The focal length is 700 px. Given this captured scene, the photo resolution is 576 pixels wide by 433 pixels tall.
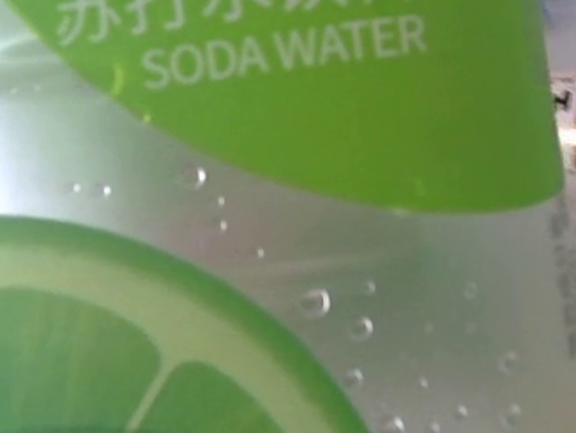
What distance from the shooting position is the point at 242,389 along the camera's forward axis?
5.1 cm

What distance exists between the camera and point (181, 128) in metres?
0.049

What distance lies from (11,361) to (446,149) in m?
0.035

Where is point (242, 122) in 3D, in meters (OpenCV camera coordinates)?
(-0.003, -0.007, 0.048)

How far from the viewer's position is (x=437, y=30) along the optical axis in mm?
48

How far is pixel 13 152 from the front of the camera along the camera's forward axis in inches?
1.98

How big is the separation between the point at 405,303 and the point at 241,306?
12 millimetres

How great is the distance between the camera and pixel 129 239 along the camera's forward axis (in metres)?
0.050

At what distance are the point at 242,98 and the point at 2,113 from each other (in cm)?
1.8

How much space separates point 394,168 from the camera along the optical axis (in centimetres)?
4.9

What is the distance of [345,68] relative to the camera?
48 mm

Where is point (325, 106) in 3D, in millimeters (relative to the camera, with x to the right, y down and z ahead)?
(3, -8, 48)

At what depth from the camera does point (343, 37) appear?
4.8cm

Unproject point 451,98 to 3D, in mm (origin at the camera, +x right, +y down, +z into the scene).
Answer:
(12, -9, 49)

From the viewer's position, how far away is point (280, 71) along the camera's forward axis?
0.048 metres

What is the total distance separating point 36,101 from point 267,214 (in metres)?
0.018

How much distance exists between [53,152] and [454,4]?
0.031m
